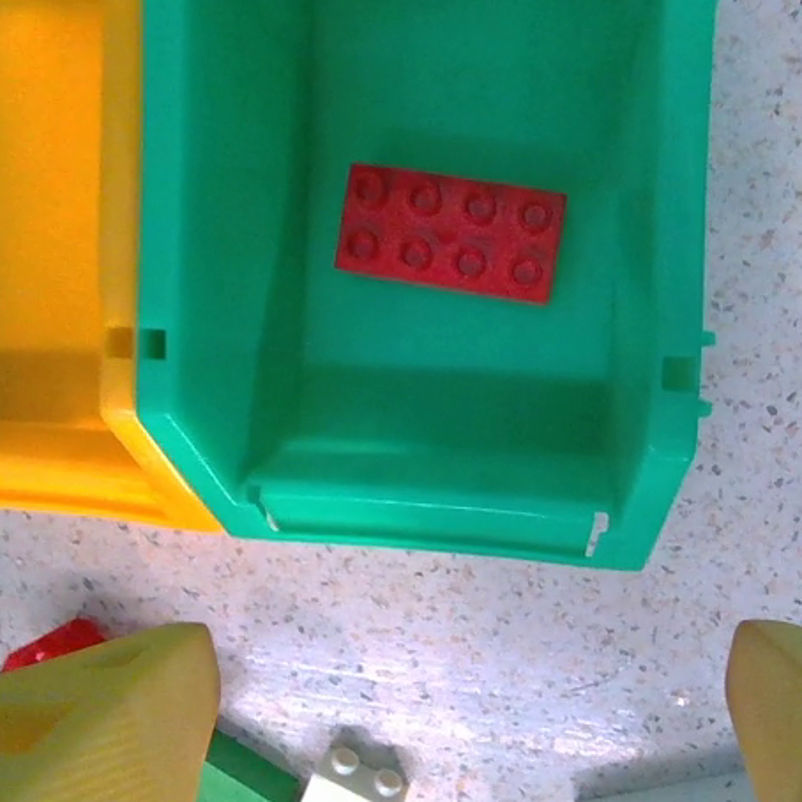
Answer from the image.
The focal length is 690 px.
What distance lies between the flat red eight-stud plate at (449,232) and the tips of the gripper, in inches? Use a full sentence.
The gap between the jaw tips and the flat red eight-stud plate at (449,232) is about 5.3 inches.

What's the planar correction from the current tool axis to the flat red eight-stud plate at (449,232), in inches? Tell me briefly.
It's 0.2 inches to the left and 1.1 inches up.

